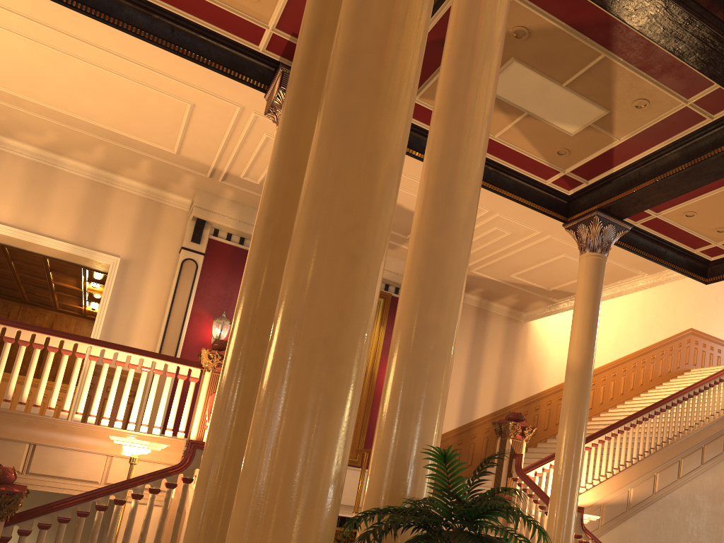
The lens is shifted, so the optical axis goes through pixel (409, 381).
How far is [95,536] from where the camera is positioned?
208 inches

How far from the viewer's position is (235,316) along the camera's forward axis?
2.86m

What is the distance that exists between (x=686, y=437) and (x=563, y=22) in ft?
24.4

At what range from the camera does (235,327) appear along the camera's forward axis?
2829 mm

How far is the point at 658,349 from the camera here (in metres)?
16.0

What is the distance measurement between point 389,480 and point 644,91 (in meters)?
5.24

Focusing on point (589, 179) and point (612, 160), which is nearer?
point (612, 160)

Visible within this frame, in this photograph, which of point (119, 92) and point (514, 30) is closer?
point (514, 30)

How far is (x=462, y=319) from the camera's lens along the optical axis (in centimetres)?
1328

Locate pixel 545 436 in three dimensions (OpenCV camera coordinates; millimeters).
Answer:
(3104, 1269, 14043)

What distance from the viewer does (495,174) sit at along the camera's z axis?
26.2 feet

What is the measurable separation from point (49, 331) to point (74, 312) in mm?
8870

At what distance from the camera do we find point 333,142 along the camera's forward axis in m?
2.15

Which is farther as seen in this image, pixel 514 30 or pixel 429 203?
pixel 514 30

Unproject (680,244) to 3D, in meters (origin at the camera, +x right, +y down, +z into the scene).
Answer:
(4.05, -2.06, 9.28)

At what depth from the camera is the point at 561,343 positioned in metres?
14.5

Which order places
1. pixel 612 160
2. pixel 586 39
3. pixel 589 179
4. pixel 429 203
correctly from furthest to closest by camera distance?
pixel 589 179 > pixel 612 160 > pixel 586 39 > pixel 429 203

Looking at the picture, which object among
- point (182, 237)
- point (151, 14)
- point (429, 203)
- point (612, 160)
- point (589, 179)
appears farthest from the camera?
point (182, 237)

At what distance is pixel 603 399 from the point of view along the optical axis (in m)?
15.0

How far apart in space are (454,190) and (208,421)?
14.2ft

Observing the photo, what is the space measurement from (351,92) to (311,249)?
1.97 feet

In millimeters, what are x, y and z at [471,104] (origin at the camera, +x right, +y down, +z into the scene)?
(316, -1536, 3411)

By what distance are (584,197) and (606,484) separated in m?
4.41
